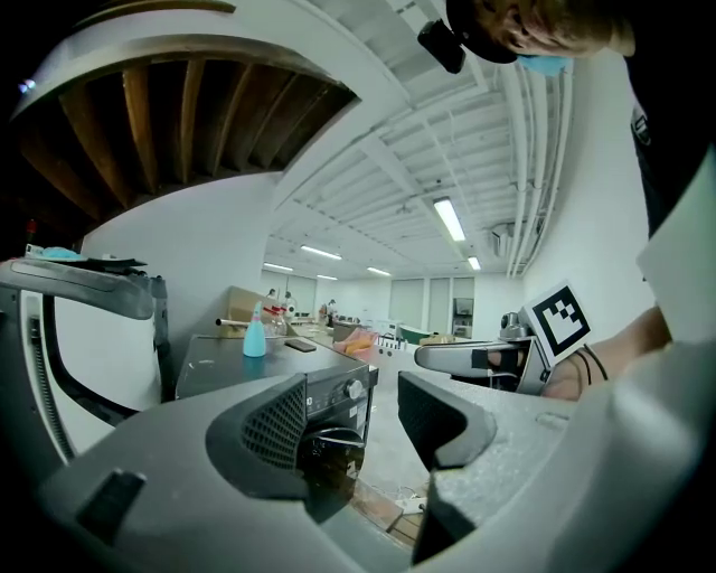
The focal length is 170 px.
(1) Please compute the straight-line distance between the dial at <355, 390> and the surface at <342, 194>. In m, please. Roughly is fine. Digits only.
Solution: 2.5
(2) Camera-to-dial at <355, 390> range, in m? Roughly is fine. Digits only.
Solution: 0.5
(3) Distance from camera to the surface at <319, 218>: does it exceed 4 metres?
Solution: Nope
